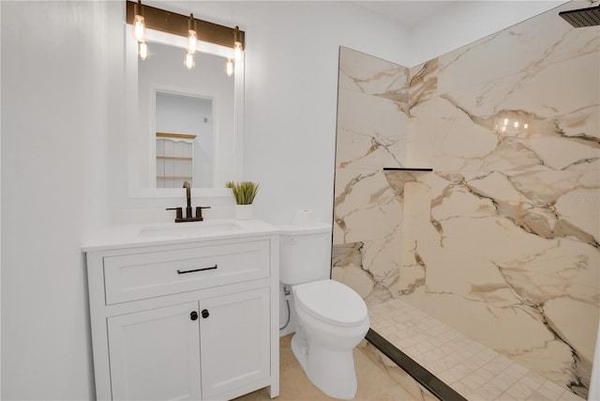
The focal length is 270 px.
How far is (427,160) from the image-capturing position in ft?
7.42

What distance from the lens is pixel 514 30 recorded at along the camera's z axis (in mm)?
1724

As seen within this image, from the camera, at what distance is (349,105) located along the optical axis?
2086 millimetres

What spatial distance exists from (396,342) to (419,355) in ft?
0.57

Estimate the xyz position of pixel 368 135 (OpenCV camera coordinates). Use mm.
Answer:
(567, -533, 2195)

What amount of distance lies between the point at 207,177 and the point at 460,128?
1.87m

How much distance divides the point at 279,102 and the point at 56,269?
148 cm

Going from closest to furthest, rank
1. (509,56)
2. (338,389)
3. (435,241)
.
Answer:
(338,389) → (509,56) → (435,241)

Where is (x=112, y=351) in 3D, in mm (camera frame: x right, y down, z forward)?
(-747, 600, 1060)

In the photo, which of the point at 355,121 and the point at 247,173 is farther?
the point at 355,121

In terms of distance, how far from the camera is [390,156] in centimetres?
233

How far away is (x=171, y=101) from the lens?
1.56m

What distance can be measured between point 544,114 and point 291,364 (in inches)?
85.2

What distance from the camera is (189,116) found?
161 cm

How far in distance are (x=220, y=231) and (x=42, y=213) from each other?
0.69 meters

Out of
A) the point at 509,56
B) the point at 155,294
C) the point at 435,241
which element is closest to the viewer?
the point at 155,294

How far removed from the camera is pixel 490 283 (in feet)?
6.10

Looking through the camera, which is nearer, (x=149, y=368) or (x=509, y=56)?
(x=149, y=368)

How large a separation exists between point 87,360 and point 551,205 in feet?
7.93

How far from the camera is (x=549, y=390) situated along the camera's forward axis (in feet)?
5.00

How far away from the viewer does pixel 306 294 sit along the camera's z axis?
1.61m

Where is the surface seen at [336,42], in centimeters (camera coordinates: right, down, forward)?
(27, -119, 201)

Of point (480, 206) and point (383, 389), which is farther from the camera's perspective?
point (480, 206)
